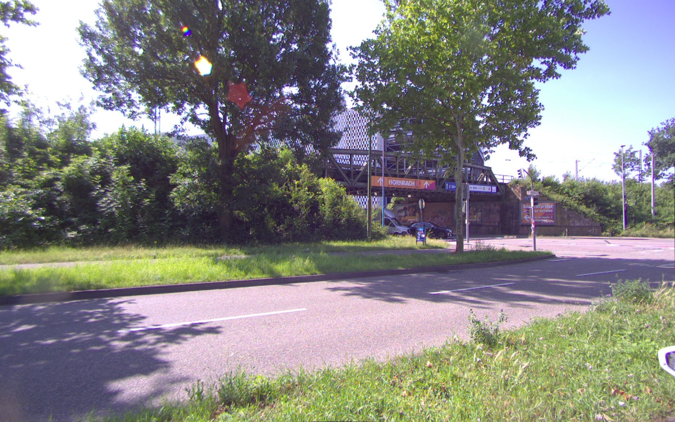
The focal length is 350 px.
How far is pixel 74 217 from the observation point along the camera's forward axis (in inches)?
684

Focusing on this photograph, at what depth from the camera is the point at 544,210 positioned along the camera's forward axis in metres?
43.2

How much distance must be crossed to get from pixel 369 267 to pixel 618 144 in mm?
44918

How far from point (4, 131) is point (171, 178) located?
11504 millimetres

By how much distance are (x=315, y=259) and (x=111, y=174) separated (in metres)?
14.4

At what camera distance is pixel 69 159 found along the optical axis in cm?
2131

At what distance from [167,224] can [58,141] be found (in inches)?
341

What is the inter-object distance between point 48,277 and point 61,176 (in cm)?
1460

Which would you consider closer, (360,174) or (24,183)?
(24,183)

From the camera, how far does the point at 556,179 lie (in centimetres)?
4648

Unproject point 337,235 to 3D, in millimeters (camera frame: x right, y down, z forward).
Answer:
(-178, 1415, 23632)

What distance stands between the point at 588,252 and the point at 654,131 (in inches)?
2336

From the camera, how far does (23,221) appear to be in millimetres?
16075

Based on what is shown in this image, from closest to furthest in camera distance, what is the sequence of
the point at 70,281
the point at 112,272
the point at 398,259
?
the point at 70,281 → the point at 112,272 → the point at 398,259

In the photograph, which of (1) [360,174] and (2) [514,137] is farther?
(1) [360,174]

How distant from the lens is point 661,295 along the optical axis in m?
5.24

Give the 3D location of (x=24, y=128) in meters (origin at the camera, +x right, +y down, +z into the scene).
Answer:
(-20.11, -5.23, 22.05)

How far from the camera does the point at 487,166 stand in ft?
148

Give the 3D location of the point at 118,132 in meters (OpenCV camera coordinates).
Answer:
(-14.06, -4.96, 21.97)

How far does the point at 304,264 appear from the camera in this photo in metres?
10.1

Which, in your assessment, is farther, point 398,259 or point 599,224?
point 599,224

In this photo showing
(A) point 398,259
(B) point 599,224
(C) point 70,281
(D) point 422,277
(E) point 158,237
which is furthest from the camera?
(B) point 599,224

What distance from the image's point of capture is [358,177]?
3681 cm
